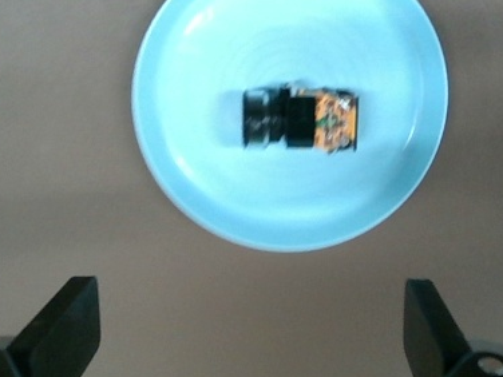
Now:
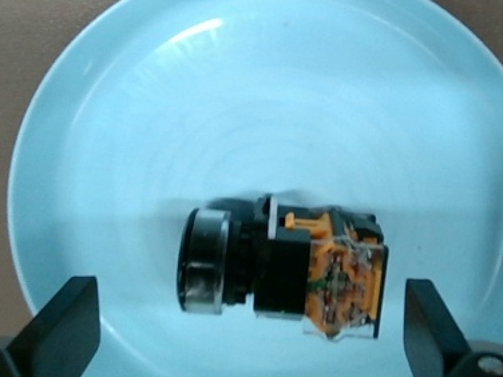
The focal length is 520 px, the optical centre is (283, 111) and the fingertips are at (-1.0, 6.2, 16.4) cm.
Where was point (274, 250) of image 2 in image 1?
[296, 103]
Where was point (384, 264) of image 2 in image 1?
[356, 107]
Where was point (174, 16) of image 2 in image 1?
out of view
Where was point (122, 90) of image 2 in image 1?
[193, 28]
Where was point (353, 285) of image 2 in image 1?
[340, 121]
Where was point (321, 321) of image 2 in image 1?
[324, 144]
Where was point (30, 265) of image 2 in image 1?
[147, 134]
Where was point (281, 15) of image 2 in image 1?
out of view
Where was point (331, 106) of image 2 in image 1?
[317, 26]
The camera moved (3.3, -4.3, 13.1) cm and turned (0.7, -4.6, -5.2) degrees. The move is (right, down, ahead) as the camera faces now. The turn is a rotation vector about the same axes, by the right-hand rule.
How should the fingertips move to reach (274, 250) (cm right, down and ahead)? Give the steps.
Same point in image 1: (296, 103)
Lens distortion: small
With the camera's turn undone = (296, 103) rotated by (-0.7, 4.6, 5.2) degrees = (338, 112)
Disparity in y = 112 - 250 = -138 px
Pixels from centre = 112 - 111 = 1 px
Depth = (focal length * move down - pixels from centre * move ahead) / disparity = (520 * (-4.3) - 1 * 13.1) / (-138) = (-2236 - 13.1) / (-138) = -2249.1 / (-138) = 16.3 cm
Right of the camera = (x - centre x) * depth / focal length = (274 - 283) * 16.3 / 520 = -0.3 cm
Down from the camera = (y - centre y) * depth / focal length = (250 - 111) * 16.3 / 520 = 4.4 cm
Offset = (right, down, depth) - fingertips = (-0.3, 4.4, 16.3) - (-1.0, 6.2, 16.4) = (0.7, -1.8, -0.1) cm
Between the fingers? no
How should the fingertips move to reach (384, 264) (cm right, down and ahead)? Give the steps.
Same point in image 1: (356, 107)
Lens distortion: small
With the camera's turn undone = (356, 107) rotated by (-0.7, 4.6, 5.2) degrees = (399, 122)
Disparity in y = 122 - 264 = -142 px
Pixels from centre = 122 - 111 = 11 px
Depth = (focal length * move down - pixels from centre * move ahead) / disparity = (520 * (-4.3) - 11 * 13.1) / (-142) = (-2236 - 144.1) / (-142) = -2380.1 / (-142) = 16.8 cm
Right of the camera = (x - centre x) * depth / focal length = (384 - 283) * 16.8 / 520 = 3.3 cm
Down from the camera = (y - centre y) * depth / focal length = (264 - 111) * 16.8 / 520 = 4.9 cm
Offset = (right, down, depth) - fingertips = (3.3, 4.9, 16.8) - (-1.0, 6.2, 16.4) = (4.3, -1.3, 0.4) cm
Between the fingers? maybe
